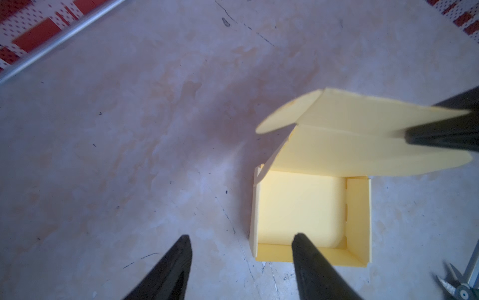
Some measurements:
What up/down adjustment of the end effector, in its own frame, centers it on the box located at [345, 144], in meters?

0.028m up

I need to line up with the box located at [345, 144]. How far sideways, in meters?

0.085m to the right

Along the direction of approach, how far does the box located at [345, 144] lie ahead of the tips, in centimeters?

6.2cm

